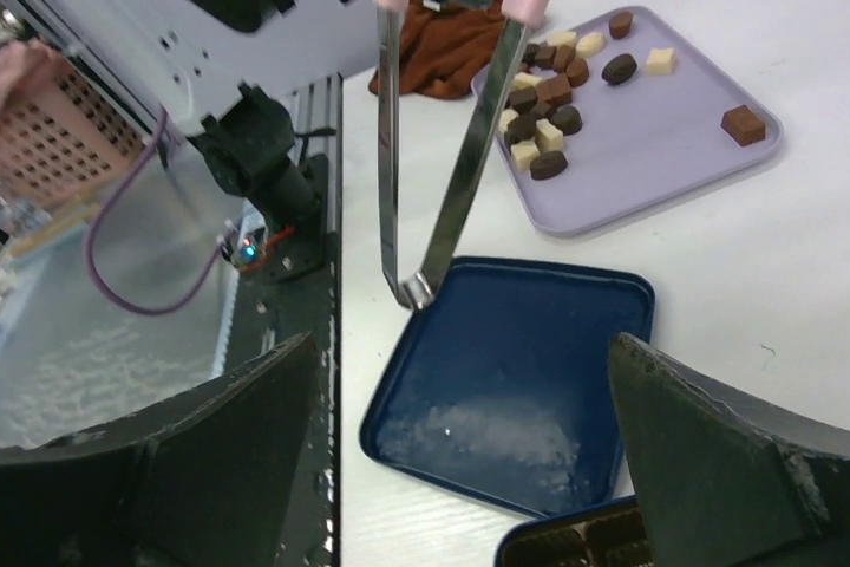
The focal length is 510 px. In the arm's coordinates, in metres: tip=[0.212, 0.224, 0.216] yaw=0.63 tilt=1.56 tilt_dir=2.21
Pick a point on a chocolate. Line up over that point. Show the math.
Chocolate: at (745, 126)
Going straight down, the gripper lands at: (570, 519)
Offset right in the picture ≈ 0.187 m
Offset up in the picture ≈ 0.288 m
Picture right, in the arm's axes = (cos(yaw), sin(yaw)) = (cos(0.63), sin(0.63)) = (0.808, 0.589)
Picture up, in the arm's axes = (-sin(yaw), cos(yaw)) = (-0.589, 0.808)
Move = offset right × picture right + offset up × picture up = 0.187 × (0.808, 0.589) + 0.288 × (-0.589, 0.808) = (-0.019, 0.343) m
Goal = tip + move = (0.212, 0.224) + (-0.019, 0.343) = (0.193, 0.567) m
Length of the move = √((-0.019)² + 0.343²) = 0.344 m
Lined up before moving (within 0.02 m)? 0.344 ≥ 0.02, so no
